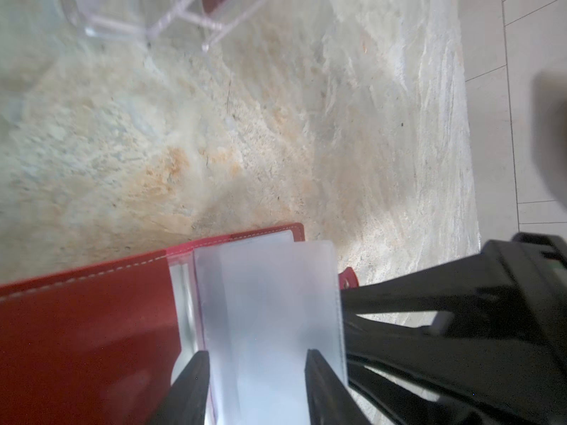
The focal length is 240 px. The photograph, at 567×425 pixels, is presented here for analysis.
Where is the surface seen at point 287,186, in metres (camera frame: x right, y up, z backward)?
(0.001, 0.016, -0.161)

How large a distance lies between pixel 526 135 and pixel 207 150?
0.62 metres

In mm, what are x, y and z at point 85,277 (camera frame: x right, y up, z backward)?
(-76, -23, -82)

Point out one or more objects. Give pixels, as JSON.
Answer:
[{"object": "clear sleeve", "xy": [268, 294]}]

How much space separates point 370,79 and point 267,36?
127 millimetres

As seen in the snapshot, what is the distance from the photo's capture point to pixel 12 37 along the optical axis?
7.6cm

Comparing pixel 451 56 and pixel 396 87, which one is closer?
pixel 396 87

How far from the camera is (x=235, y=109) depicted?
13.7 centimetres

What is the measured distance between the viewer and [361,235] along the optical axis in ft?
0.72

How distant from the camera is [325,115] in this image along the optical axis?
0.636 feet

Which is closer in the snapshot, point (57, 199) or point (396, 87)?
point (57, 199)

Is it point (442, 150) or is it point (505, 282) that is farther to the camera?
point (442, 150)

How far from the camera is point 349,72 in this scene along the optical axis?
220 mm

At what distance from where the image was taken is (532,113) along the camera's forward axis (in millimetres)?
489

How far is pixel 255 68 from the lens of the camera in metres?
0.15

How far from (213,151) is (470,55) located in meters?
0.63

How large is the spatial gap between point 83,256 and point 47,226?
15 mm

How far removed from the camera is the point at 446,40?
40.7 centimetres
